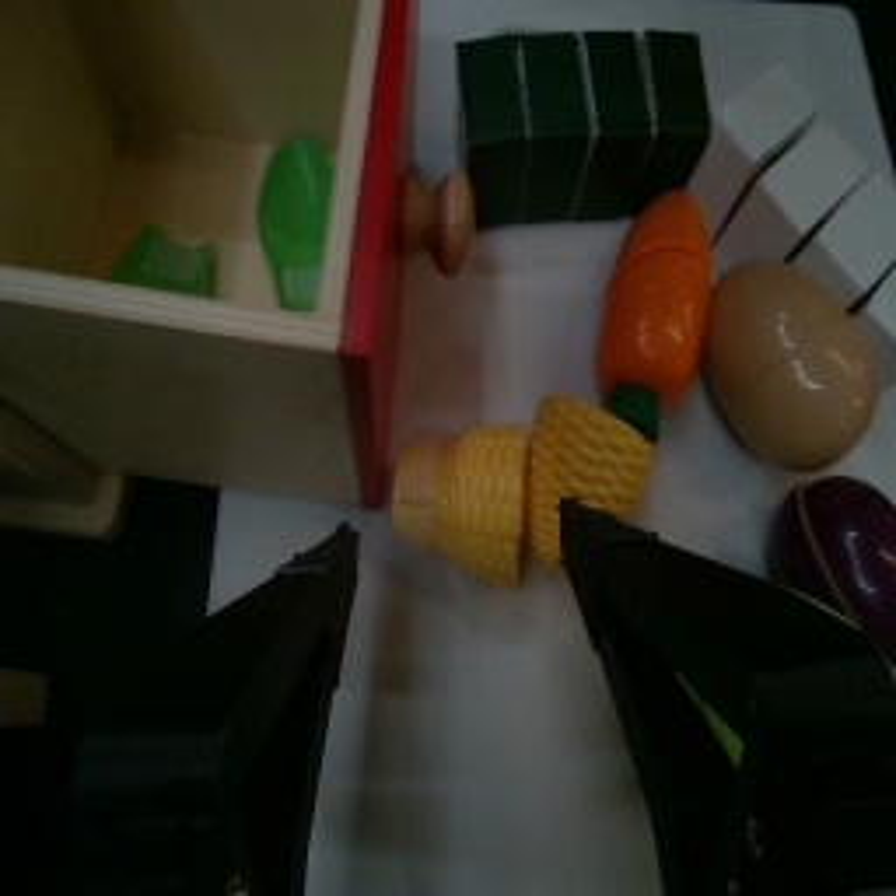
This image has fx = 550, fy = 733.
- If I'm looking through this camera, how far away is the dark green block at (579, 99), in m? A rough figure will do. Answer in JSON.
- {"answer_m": 0.18}
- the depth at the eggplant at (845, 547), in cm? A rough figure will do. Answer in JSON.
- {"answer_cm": 15}
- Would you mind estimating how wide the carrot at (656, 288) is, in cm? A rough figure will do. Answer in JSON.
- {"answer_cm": 3}
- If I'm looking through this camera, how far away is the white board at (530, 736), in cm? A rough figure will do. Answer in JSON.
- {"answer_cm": 17}
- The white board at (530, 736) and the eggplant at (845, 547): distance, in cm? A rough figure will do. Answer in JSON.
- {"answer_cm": 10}
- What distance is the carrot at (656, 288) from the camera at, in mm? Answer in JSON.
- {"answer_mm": 172}
